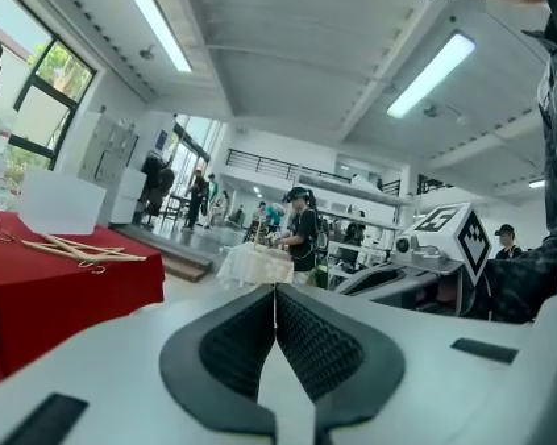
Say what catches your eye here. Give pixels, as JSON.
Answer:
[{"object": "box", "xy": [58, 203]}]

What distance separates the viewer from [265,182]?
4741 mm

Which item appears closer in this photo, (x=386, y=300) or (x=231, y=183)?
(x=386, y=300)

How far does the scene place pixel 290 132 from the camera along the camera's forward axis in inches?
130.75

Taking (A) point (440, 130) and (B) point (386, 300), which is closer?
(B) point (386, 300)

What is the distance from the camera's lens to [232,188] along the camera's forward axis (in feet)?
17.137

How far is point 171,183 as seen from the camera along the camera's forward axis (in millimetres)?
4011

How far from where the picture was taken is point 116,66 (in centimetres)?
207.2

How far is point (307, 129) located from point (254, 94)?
113.9cm

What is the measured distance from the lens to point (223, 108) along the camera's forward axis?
3.164 meters

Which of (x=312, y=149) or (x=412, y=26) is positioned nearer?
(x=412, y=26)

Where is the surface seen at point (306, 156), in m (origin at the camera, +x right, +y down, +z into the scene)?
(0.683, -1.609, 4.634)

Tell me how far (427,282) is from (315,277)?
2018mm

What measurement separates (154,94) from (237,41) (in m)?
2.662

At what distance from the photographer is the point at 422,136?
2673 millimetres

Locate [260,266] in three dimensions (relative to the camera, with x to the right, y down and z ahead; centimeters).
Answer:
(-17.9, 43.5, 196.7)

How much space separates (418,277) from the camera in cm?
17.5

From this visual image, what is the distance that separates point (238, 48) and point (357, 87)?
1.551 metres
